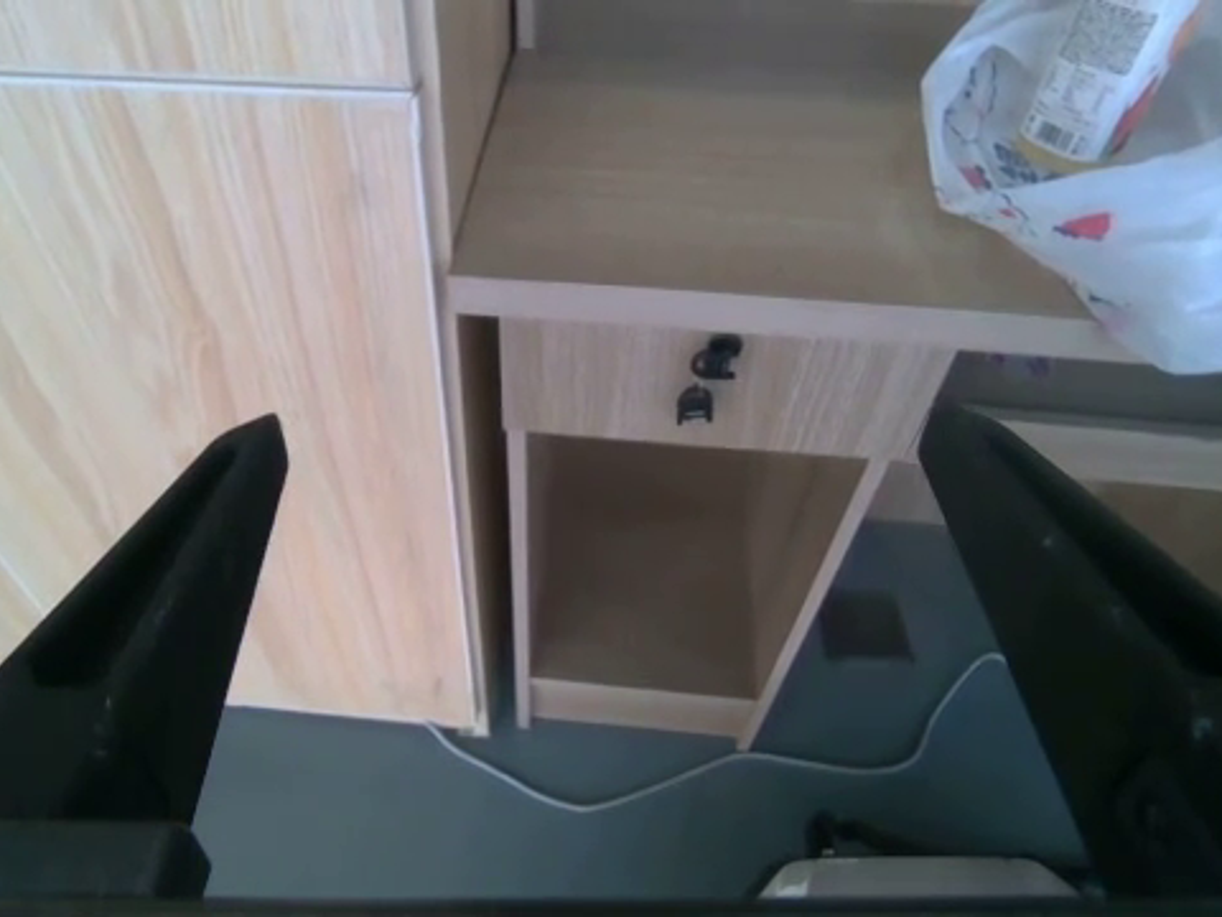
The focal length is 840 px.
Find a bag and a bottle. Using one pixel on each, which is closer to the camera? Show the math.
Bag: at (1187, 233), depth ≈ 42.7 cm
Bottle: at (1123, 39), depth ≈ 52.0 cm
Comparison: 42.7 < 52.0
Closer: bag
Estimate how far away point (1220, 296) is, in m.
0.43
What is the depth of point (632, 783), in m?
1.01
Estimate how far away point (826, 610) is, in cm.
113.4
